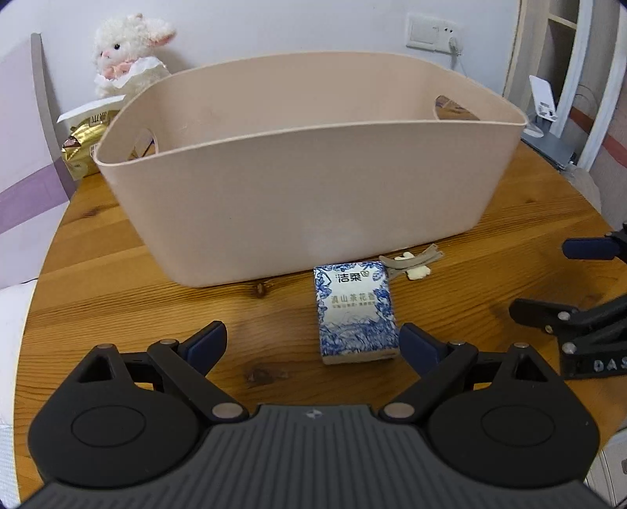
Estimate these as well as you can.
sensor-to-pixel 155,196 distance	12.6 centimeters.
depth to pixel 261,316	19.5 centimeters.
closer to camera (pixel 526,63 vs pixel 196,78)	Pixel 196,78.
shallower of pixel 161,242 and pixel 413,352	Pixel 413,352.
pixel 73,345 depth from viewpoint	16.9 centimeters.
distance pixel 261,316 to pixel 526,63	102.7 centimeters.
